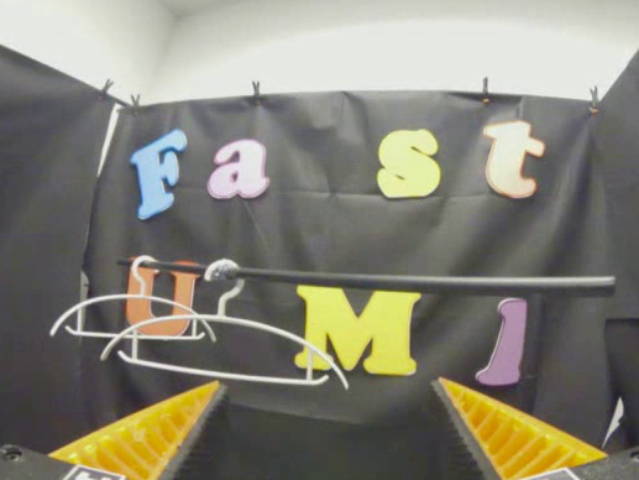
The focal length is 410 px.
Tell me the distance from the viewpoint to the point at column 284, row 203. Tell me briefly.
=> Approximately 119.3 cm.
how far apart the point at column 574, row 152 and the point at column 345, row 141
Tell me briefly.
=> Somewhere around 74.6 cm.
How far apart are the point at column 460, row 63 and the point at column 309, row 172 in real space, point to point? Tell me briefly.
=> Roughly 100.9 cm in a straight line.
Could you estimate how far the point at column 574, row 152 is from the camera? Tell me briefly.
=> 104.7 cm or so.
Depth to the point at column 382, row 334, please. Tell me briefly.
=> 101.8 cm, roughly.
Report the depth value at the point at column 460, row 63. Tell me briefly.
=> 156.0 cm.
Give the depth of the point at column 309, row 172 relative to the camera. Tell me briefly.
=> Depth: 120.9 cm.
